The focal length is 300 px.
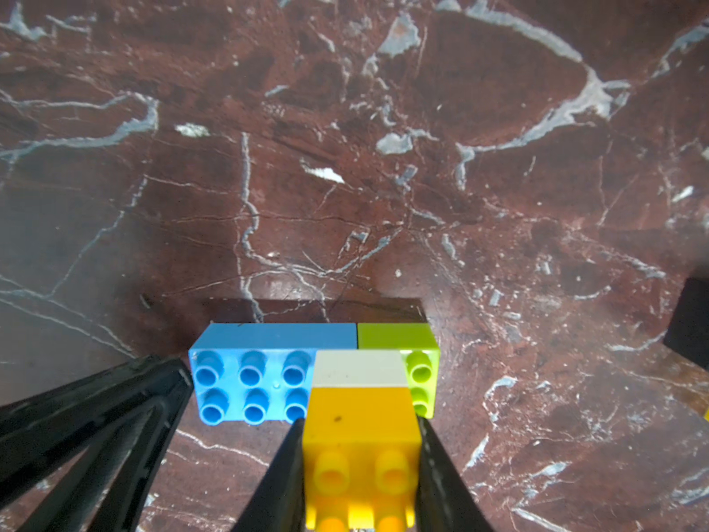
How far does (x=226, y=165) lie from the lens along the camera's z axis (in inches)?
4.40

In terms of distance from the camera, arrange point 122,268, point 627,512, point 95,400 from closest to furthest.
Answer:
point 95,400, point 122,268, point 627,512

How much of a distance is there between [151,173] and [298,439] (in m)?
0.102

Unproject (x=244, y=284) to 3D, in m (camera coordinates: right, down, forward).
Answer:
(-0.046, 0.007, 0.126)

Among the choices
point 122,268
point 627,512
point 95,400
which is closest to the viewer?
point 95,400

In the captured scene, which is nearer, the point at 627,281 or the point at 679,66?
the point at 679,66

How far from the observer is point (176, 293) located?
12.7 cm

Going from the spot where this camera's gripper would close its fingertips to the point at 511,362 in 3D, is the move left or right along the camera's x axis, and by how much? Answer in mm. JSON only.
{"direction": "right", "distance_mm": 72}

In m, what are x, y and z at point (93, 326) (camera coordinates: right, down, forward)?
(-0.113, 0.024, 0.132)

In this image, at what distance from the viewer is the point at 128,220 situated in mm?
118

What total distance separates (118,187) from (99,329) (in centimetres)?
6.1

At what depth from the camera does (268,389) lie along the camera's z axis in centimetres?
11.9

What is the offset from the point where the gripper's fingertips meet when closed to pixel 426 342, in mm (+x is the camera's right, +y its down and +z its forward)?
(26, -21, 22)

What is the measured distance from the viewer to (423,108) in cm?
10.6

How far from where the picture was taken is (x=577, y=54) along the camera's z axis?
102 mm

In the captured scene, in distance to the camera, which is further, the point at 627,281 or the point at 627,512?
the point at 627,512

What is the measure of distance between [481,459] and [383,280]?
0.110m

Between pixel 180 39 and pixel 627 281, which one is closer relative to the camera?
pixel 180 39

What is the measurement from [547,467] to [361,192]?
0.170 meters

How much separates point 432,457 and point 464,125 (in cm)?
10.1

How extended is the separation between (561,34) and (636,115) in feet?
0.135

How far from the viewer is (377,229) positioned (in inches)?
4.72

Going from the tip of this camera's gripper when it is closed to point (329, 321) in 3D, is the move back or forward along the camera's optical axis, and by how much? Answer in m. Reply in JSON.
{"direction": "forward", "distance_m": 0.036}

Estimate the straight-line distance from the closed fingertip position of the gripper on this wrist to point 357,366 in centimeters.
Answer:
1.9

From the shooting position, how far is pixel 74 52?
3.95 inches

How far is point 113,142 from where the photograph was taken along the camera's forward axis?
0.357ft

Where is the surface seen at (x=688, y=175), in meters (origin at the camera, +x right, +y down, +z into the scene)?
(0.132, -0.033, 0.115)
